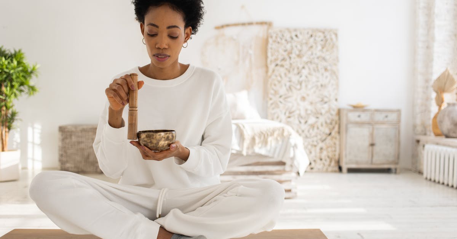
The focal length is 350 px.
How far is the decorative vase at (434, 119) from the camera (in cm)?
437.1
